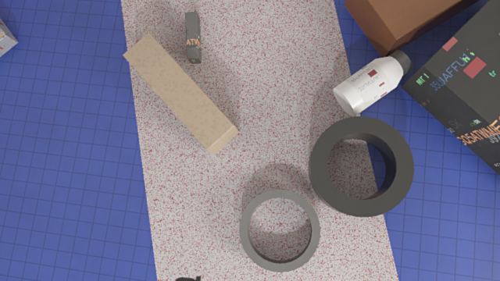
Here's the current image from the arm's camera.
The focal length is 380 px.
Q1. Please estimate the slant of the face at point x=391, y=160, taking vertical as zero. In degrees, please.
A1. 1

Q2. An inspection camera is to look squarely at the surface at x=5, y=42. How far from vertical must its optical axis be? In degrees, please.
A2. 89

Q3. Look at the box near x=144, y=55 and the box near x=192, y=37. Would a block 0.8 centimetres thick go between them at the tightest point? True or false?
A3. true

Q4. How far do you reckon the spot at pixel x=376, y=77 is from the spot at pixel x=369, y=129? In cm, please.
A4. 6.4

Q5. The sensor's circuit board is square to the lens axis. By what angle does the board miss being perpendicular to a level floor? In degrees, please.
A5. 80

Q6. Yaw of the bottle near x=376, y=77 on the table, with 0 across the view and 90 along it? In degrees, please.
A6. 35

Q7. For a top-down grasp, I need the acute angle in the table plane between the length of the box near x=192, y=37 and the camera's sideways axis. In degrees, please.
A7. 87

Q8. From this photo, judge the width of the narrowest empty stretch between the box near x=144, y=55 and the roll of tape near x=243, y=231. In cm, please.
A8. 7.7

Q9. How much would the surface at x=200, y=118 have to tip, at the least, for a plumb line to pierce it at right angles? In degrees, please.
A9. 0

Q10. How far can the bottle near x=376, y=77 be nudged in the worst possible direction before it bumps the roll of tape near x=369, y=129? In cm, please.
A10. 0.6

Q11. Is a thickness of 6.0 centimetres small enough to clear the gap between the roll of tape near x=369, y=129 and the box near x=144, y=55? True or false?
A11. true

